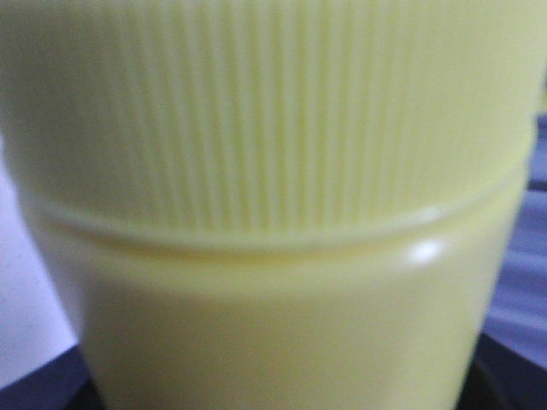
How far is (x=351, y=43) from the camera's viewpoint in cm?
3.2

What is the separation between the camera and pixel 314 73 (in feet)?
0.107

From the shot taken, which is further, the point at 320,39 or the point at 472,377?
the point at 472,377

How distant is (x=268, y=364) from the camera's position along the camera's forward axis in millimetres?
37

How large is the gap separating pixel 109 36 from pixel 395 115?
0.076ft

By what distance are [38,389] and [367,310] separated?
36 millimetres

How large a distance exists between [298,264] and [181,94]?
1.8cm

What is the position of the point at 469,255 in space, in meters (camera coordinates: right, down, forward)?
(0.020, 0.006, 0.043)

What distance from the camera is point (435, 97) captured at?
0.036 metres

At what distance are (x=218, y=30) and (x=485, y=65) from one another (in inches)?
0.90

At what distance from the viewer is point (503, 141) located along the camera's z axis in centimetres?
4.2

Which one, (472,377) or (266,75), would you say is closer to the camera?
(266,75)

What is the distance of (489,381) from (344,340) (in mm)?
26

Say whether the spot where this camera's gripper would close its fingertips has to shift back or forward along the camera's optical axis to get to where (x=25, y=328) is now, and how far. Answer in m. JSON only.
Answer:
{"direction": "forward", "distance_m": 0.111}

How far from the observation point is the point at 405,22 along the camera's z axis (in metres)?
0.032

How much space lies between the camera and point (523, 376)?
0.139ft

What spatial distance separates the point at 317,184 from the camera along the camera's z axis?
3.6 cm

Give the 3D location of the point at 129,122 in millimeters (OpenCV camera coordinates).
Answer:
(-11, -6, 34)

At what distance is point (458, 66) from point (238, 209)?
0.022 meters

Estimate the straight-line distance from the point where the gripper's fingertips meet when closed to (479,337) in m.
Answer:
0.072

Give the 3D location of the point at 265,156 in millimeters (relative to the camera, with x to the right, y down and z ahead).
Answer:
(0, -3, 35)

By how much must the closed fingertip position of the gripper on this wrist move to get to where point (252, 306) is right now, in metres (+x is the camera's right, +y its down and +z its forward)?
(-0.005, -0.022, -0.080)

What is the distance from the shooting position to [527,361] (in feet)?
0.145

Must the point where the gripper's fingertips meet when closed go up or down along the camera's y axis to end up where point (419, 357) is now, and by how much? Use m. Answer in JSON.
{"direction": "up", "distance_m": 0.016}
